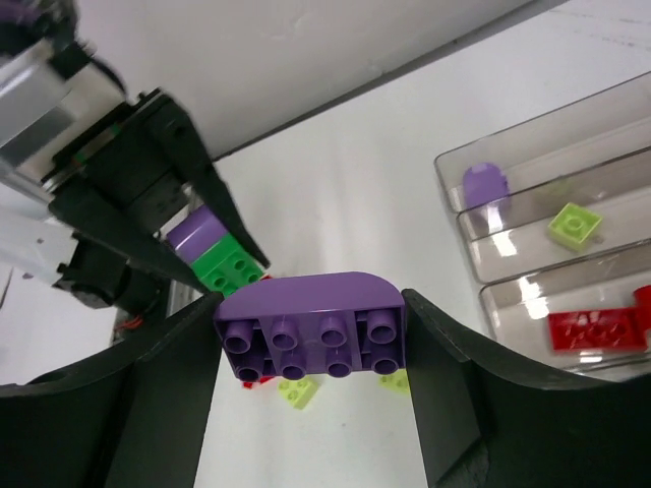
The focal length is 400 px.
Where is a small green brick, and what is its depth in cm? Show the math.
Pixel: (573, 228)
Opposite edges: (564, 245), (582, 208)
Size in the image = √((582 − 564)² + (245 − 208)²) = 41 px
Physical size ≈ 3.8 cm
Depth = focal length × physical size ÷ size in the image = 400 × 3.8 ÷ 41 = 37.1 cm
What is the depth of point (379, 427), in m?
0.381
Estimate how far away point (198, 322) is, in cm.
11.4
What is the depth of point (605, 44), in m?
0.461
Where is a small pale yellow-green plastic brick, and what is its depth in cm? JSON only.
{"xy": [299, 391], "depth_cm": 41.5}
